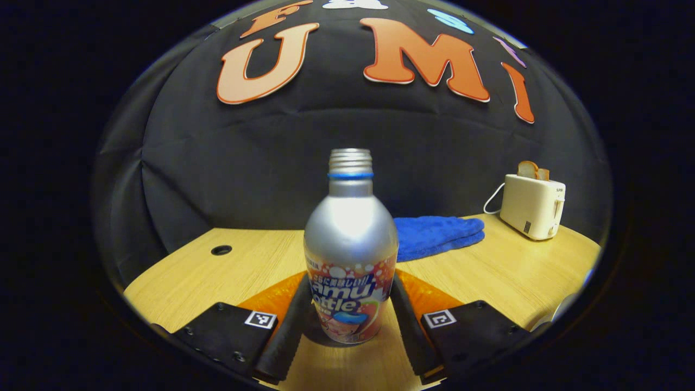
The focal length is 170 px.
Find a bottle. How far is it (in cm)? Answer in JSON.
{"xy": [351, 235], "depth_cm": 8.7}
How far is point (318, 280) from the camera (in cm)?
9.4
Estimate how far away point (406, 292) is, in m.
0.097
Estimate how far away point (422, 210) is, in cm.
40.9
